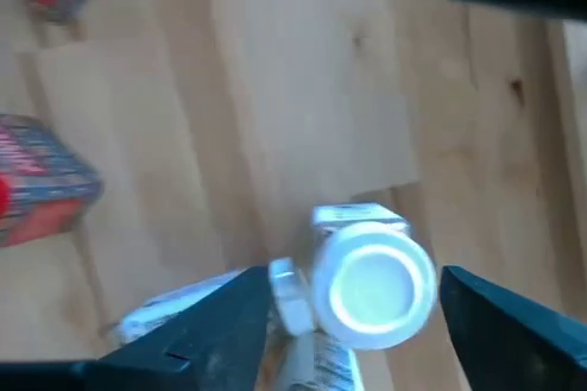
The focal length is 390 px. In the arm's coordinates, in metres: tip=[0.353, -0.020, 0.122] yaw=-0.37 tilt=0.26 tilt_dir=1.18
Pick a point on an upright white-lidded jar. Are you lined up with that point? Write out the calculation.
Upright white-lidded jar: at (376, 283)
Where the gripper would land: (349, 264)
Gap right in the picture ≈ 0.009 m
Gap up in the picture ≈ -0.007 m
Picture right, in the arm's axes = (cos(yaw), sin(yaw)) = (cos(-0.37), sin(-0.37)) = (0.932, -0.362)
Picture up, in the arm's axes = (-sin(yaw), cos(yaw)) = (0.362, 0.932)
Move = gap right × picture right + gap up × picture up = 0.009 × (0.932, -0.362) + (-0.007) × (0.362, 0.932) = (0.006, -0.010) m
New position = tip + move = (0.353, -0.020) + (0.006, -0.010) = (0.359, -0.030) m
Length of the move = √(0.006² + (-0.010)²) = 0.012 m
Lined up (within 0.02 m)? 0.012 < 0.02, so yes
